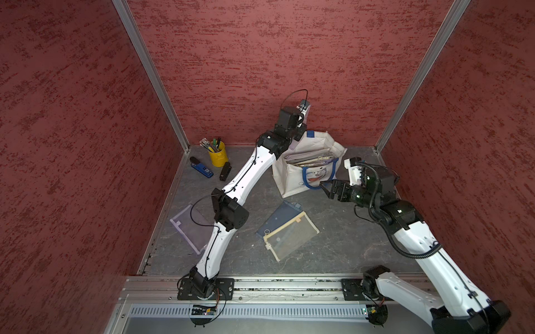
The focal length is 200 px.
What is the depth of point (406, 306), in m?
0.548
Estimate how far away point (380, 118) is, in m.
1.108
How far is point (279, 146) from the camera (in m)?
0.610
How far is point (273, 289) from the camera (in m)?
0.768
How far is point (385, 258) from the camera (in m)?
0.837
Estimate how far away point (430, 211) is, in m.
0.865
